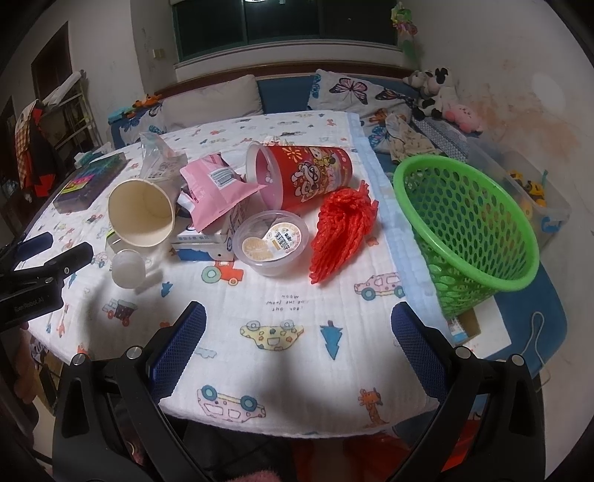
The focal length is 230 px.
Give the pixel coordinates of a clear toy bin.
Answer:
(535, 197)

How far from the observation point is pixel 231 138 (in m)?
0.473

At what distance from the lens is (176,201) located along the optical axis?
203 millimetres

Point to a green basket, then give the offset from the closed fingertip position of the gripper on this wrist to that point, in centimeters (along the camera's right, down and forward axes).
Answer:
(472, 226), offset (34.8, -6.2, 23.6)

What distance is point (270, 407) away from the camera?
13.1cm

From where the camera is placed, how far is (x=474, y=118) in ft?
2.511

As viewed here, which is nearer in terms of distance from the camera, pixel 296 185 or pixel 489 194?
pixel 296 185

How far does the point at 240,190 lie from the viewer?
0.206 meters

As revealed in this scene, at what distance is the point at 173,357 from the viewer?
0.071 meters

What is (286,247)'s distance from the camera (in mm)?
198

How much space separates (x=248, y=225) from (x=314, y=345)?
12.4 cm

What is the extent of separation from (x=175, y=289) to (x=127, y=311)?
0.067m

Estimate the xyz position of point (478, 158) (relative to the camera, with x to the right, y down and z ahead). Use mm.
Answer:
(634, -286, 583)

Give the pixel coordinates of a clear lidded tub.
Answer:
(273,241)

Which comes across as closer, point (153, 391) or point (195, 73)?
point (153, 391)

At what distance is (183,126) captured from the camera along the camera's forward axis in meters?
1.072

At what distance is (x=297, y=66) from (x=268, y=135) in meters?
1.225

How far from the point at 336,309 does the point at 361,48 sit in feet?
6.897

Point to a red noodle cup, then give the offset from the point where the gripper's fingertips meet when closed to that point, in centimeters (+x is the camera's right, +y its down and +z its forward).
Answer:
[304, 174], offset (0.5, -10.3, 10.2)

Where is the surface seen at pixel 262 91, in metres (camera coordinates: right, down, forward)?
(-0.208, -0.856, 1.114)

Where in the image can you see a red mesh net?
(343, 226)

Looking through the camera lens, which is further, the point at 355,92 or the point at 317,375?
the point at 355,92

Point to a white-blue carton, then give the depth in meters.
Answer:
[212, 237], 0.200 meters
